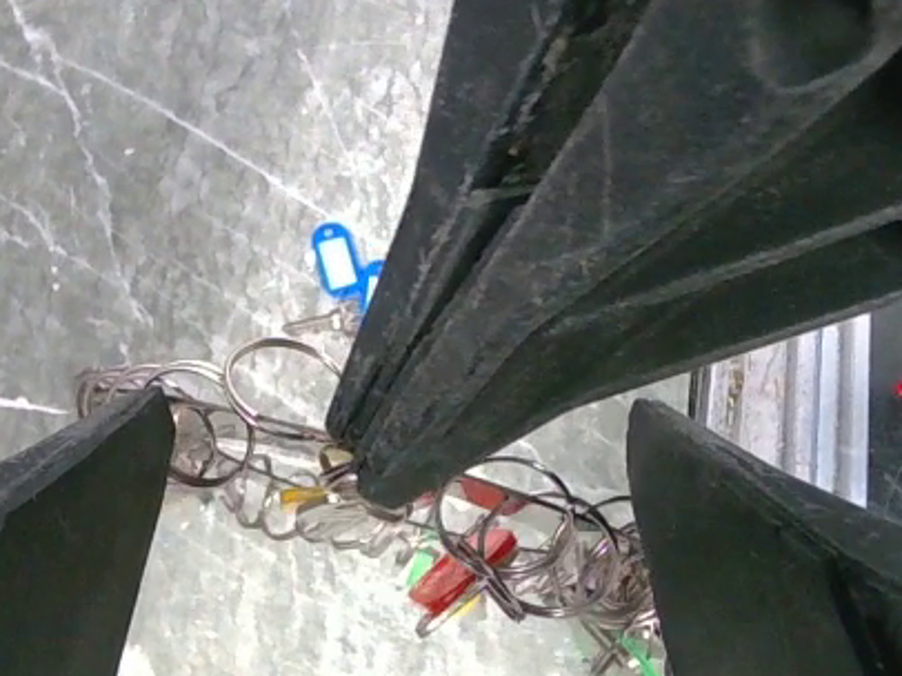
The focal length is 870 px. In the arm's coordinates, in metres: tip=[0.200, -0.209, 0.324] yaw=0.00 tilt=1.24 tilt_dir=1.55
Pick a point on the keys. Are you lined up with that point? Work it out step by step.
Keys: at (460, 572)
Spot straight below the gripper: (409, 415)
Offset right in the image: about 0.035 m
Offset up in the image: about -0.003 m
Image right, in the arm's axes = (cos(yaw), sin(yaw)) = (cos(0.00), sin(0.00)) = (1.000, 0.000)
Image up, in the arm's axes = (-sin(yaw), cos(yaw)) = (0.000, 1.000)
Move = offset right * image right + offset up * image up = 0.035 * (1.000, 0.000) + (-0.003) * (0.000, 1.000) = (0.035, -0.003) m
Target = tip + move = (0.200, -0.209) + (0.035, -0.003) = (0.235, -0.212) m
Length of the move = sqrt(0.035^2 + (-0.003)^2) = 0.035 m
Lined up (within 0.02 m)? 0.035 >= 0.02, so no
